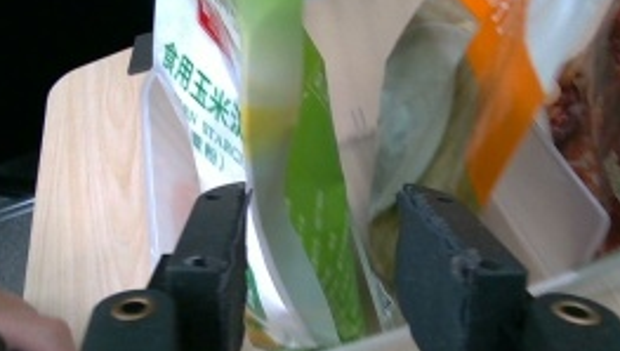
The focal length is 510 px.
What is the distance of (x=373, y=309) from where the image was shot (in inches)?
7.96

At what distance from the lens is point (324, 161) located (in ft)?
0.602

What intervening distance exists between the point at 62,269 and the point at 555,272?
26.3 centimetres

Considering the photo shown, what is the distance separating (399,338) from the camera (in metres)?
0.180

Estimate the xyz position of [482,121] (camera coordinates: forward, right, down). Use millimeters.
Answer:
(160, 52, -16)

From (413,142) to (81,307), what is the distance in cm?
20.3

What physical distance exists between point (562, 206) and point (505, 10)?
121 mm

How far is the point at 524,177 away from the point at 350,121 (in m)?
0.095

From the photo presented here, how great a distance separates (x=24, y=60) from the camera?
90.8cm

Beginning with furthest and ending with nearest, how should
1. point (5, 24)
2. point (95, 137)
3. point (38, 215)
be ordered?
point (5, 24) → point (95, 137) → point (38, 215)

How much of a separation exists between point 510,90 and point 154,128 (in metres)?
0.142

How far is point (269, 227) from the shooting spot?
150 mm

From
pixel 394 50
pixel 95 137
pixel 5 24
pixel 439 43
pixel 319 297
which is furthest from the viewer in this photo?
pixel 5 24

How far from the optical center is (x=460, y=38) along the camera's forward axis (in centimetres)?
20.2

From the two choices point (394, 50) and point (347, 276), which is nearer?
point (347, 276)

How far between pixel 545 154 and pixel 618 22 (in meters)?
0.068

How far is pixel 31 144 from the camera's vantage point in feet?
3.499

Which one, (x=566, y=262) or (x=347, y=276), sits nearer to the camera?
(x=347, y=276)

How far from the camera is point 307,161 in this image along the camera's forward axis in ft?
0.577

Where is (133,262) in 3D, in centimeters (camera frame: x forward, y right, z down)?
(28.7, -10.2, 5.0)

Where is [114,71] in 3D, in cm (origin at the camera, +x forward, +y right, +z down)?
(39.5, -15.5, -8.2)

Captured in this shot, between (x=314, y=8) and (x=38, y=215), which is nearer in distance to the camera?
(x=314, y=8)

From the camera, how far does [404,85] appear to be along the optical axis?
229 mm
